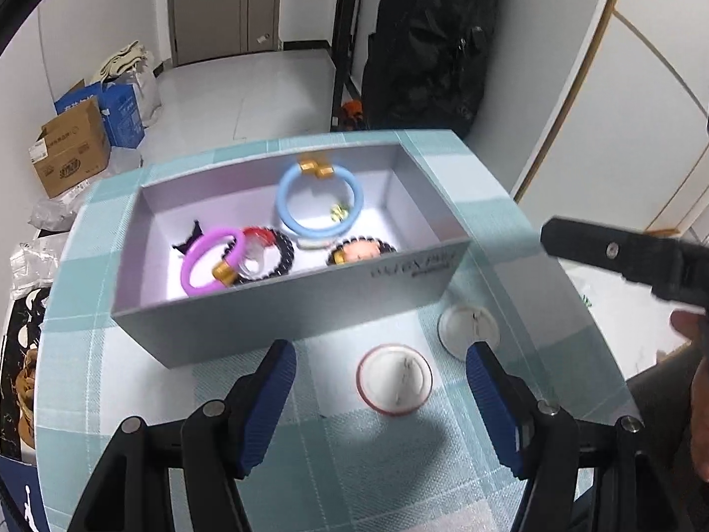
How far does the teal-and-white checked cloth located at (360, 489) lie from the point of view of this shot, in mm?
125 mm

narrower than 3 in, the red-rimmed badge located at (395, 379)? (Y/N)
Y

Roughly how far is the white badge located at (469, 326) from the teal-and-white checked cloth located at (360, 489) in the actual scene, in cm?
11.8 cm

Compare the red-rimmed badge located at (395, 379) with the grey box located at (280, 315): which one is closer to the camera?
The grey box

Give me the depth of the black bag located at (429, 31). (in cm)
34.1 cm

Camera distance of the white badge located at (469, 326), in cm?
19.0 cm

